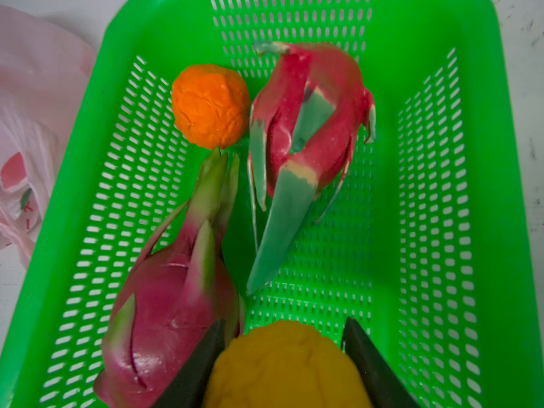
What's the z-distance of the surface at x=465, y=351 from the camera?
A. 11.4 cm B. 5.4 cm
A. 11.4 cm

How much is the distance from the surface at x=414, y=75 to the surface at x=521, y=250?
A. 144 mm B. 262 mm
A. 144 mm

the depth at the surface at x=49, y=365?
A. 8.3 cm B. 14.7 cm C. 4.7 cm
B. 14.7 cm

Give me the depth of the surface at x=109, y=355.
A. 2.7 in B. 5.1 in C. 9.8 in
B. 5.1 in

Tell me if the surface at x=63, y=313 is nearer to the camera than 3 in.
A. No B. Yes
A. No

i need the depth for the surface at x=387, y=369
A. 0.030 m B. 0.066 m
B. 0.066 m

